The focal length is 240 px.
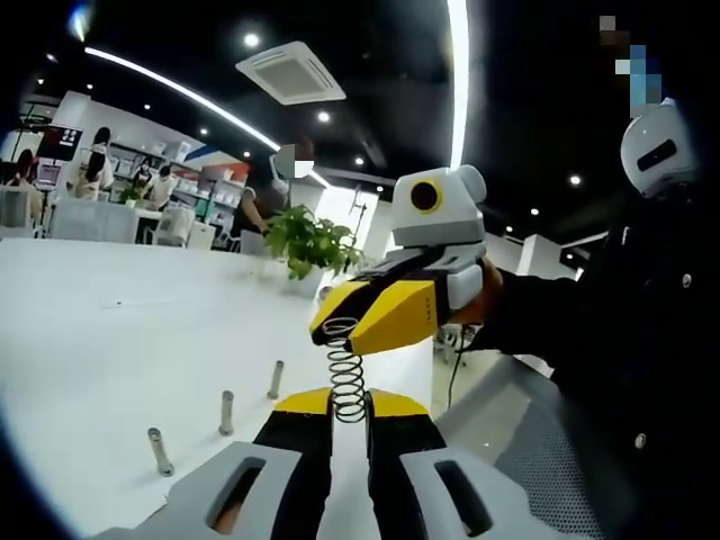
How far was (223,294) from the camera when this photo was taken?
1.982 ft

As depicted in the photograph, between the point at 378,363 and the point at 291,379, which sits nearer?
the point at 291,379

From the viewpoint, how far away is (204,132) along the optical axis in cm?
352.0

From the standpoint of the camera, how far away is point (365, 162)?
14.262 ft

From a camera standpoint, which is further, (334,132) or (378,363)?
(334,132)

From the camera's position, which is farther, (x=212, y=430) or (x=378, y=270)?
(x=212, y=430)

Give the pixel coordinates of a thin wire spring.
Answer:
(347, 377)

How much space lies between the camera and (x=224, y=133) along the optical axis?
3775 millimetres

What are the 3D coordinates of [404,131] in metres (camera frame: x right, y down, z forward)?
(0.702, -2.171, 2.953)

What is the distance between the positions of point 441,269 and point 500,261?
5.501 m

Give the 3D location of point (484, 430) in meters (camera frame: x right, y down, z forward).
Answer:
(0.174, 0.205, 0.242)

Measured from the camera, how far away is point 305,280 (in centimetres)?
88.4

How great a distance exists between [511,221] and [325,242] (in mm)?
5011

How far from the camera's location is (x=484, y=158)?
2.757 meters

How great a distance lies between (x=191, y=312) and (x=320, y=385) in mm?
324

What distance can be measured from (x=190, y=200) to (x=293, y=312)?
4512mm

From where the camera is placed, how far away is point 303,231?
813 mm

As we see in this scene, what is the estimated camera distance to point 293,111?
3068 mm
